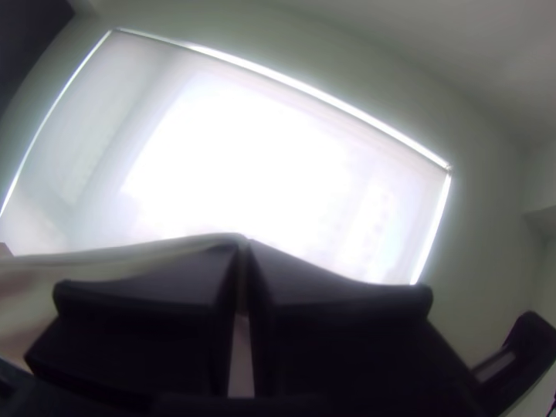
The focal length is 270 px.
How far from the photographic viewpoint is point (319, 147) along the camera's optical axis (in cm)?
97.1

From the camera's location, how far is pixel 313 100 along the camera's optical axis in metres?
0.99

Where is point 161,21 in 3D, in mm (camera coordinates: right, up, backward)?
(-577, 957, -1015)

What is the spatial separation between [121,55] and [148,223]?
887 mm

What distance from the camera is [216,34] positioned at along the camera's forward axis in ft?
3.29

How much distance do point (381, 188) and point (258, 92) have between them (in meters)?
0.62

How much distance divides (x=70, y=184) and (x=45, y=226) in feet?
0.85

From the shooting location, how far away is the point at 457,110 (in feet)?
3.25

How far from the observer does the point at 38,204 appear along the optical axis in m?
0.91

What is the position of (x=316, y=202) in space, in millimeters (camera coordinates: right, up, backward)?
(137, 19, -949)

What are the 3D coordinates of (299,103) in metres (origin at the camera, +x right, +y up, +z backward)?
(0.091, 0.409, -0.989)

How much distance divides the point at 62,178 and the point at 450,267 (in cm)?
175.8

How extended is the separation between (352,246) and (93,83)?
55.62 inches

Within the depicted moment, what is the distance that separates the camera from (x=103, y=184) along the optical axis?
36.91 inches

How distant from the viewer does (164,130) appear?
0.97 m

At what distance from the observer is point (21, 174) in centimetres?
91.6

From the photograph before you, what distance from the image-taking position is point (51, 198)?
91.6 cm

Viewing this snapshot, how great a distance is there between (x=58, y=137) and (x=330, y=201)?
1.31 meters
